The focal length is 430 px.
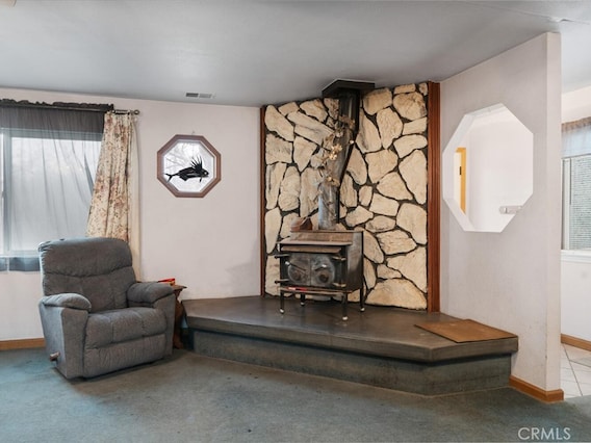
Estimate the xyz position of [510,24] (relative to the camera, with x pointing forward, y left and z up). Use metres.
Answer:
(2.62, -1.30, 1.20)

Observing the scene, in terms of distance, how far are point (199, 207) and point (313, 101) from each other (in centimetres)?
161

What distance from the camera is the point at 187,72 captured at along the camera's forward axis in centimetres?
343

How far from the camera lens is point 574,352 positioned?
3.79m

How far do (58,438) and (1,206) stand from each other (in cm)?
246

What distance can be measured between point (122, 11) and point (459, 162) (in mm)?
4121

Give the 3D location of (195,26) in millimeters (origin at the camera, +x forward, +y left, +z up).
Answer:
(2590, 616, 1194)

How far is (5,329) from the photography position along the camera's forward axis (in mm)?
3842

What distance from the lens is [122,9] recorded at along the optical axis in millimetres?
2371

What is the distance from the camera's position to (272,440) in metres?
2.27

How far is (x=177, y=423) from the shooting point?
2440mm

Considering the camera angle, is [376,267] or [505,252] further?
[376,267]

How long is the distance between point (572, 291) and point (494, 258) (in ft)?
4.54

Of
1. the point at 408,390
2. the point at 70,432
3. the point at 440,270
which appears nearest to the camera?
the point at 70,432

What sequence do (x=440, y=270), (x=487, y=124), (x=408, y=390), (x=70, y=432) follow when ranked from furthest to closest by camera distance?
(x=487, y=124) → (x=440, y=270) → (x=408, y=390) → (x=70, y=432)

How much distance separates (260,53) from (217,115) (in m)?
1.55

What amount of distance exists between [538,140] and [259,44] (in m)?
1.95

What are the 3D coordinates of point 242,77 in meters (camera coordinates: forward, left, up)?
(3.58, 0.44, 1.22)

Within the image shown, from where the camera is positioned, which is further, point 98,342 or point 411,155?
point 411,155

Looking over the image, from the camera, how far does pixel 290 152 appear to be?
4.45 meters

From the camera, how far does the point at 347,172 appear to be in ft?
13.8

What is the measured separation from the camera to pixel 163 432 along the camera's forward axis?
234 cm

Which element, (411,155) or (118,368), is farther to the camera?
(411,155)
